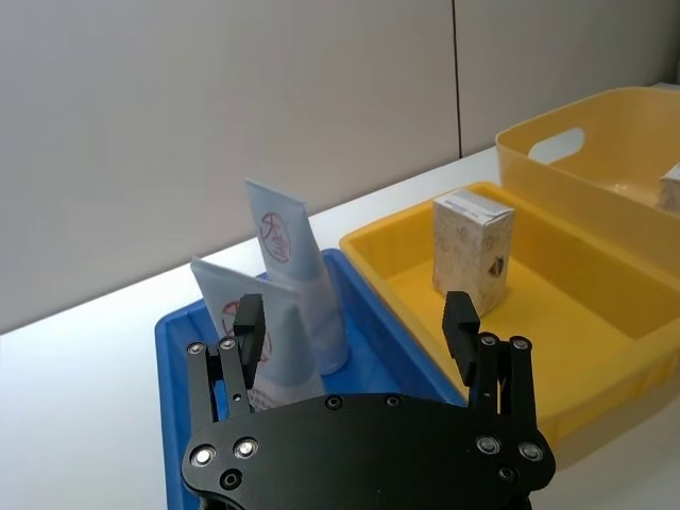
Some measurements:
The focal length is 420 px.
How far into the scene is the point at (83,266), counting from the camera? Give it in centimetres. 47.9 centimetres.
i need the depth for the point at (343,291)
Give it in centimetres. 40.0 centimetres.
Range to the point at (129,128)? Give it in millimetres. 436 millimetres.
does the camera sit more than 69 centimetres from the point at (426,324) No.
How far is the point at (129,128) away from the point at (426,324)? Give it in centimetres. 36.4 centimetres.
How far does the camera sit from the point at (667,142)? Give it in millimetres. 423 millimetres.
